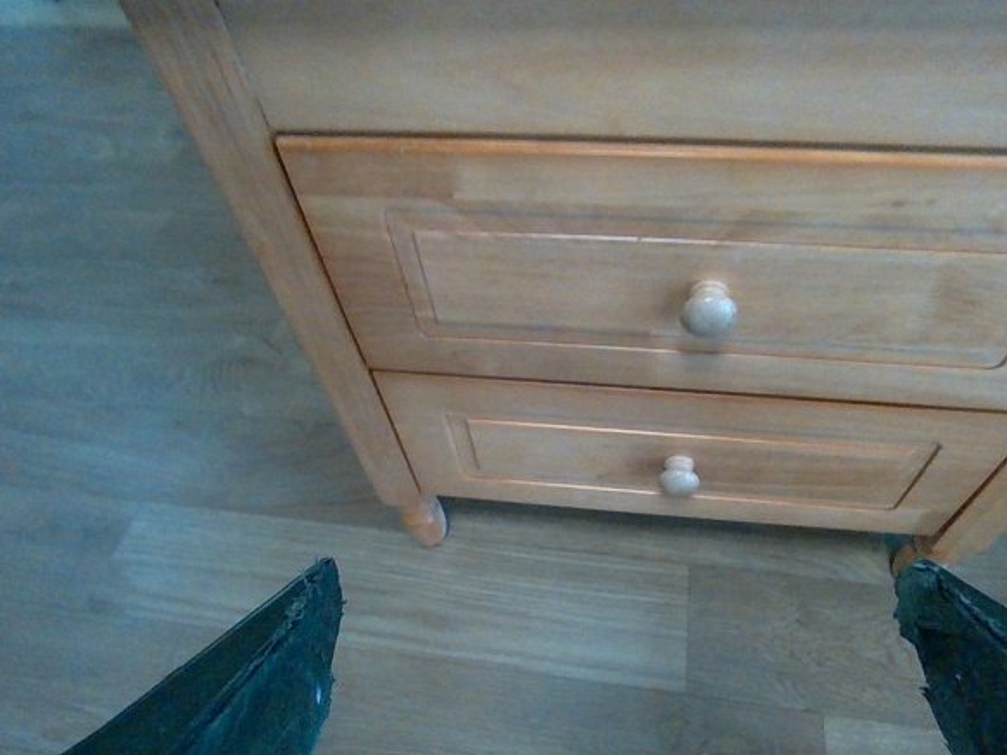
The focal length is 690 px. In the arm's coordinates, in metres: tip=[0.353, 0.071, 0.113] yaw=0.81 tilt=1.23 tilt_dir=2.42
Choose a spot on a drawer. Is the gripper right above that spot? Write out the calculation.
Drawer: pixel (778, 462)
Spot straight below the gripper: below the image
Gap right in the image ≈ 0.111 m
Gap up in the image ≈ 0.217 m
Image right, in the arm's axes = (cos(yaw), sin(yaw)) = (cos(0.81), sin(0.81)) = (0.689, 0.724)
Image up, in the arm's axes = (-sin(yaw), cos(yaw)) = (-0.724, 0.689)
Move = gap right × image right + gap up × image up = 0.111 × (0.689, 0.724) + 0.217 × (-0.724, 0.689) = (-0.081, 0.230) m
New position = tip + move = (0.353, 0.071) + (-0.081, 0.230) = (0.272, 0.301) m
Distance to move = √((-0.081)² + 0.230²) = 0.244 m
Lined up (within 0.02 m)? 0.244 ≥ 0.02, so no
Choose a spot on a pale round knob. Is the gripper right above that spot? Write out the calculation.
Pale round knob: pixel (709, 315)
Spot straight below the gripper: below the image
Gap right in the image ≈ 0.051 m
Gap up in the image ≈ 0.193 m
Image right, in the arm's axes = (cos(yaw), sin(yaw)) = (cos(0.81), sin(0.81)) = (0.689, 0.724)
Image up, in the arm's axes = (-sin(yaw), cos(yaw)) = (-0.724, 0.689)
Move = gap right × image right + gap up × image up = 0.051 × (0.689, 0.724) + 0.193 × (-0.724, 0.689) = (-0.105, 0.170) m
New position = tip + move = (0.353, 0.071) + (-0.105, 0.170) = (0.248, 0.241) m
Distance to move = √((-0.105)² + 0.170²) = 0.200 m
Lined up (within 0.02 m)? 0.200 ≥ 0.02, so no
